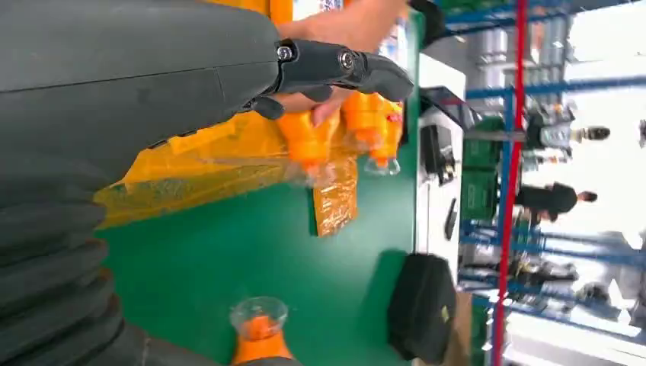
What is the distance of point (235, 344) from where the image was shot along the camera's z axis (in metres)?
0.377

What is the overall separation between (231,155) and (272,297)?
0.174 m

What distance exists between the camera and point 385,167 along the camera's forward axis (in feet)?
1.873

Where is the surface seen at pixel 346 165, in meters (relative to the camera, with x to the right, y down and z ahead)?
(0.030, -0.033, 0.543)

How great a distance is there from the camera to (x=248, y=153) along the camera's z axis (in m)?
0.376

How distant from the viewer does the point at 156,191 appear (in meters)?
0.294

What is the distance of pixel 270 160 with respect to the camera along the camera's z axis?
1.325ft

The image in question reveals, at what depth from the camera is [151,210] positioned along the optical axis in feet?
0.950

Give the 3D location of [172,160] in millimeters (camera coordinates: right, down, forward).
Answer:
(-146, -23, 304)

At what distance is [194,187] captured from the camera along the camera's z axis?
0.323 meters

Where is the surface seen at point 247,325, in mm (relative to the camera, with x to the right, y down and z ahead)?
(-89, 154, 355)

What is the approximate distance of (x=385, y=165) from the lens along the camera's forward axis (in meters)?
0.572

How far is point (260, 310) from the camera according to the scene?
0.372 meters
